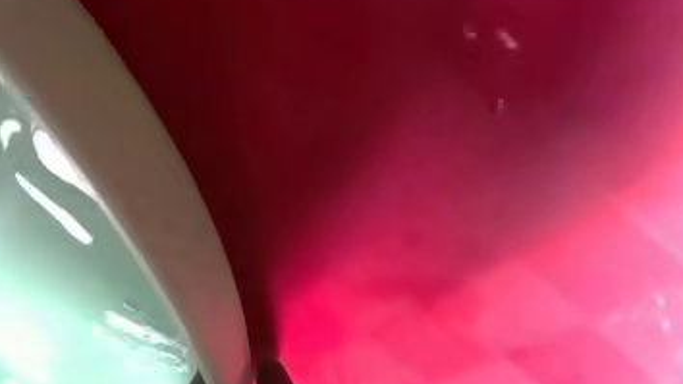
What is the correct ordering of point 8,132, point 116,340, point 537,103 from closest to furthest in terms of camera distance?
point 537,103 < point 8,132 < point 116,340

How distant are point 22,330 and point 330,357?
2.50 inches

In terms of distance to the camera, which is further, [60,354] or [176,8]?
[60,354]

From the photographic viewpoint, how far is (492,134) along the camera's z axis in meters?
0.063

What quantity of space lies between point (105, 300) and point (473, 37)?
7.1cm

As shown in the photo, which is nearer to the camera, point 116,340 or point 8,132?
point 8,132

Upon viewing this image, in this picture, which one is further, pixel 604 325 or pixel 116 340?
pixel 116 340

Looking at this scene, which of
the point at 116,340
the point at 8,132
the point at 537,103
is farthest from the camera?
the point at 116,340

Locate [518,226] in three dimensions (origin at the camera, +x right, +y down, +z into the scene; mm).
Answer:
(18, 4, 70)

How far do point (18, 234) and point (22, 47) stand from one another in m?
0.046

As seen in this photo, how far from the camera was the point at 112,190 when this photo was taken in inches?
2.58

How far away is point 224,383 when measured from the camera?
77 millimetres

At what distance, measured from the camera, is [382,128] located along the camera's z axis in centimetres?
6.6

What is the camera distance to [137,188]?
0.223 ft

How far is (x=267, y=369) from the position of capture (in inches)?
3.47

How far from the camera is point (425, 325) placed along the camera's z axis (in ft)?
0.273

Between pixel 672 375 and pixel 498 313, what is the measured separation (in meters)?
0.019

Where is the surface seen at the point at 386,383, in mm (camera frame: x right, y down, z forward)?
(6, 27, 93)

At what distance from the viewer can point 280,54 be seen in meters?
0.063

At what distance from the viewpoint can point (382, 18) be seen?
5.8cm

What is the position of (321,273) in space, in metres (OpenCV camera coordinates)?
(-0.003, 0.010, 0.082)

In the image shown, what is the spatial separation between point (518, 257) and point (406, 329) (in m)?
0.020
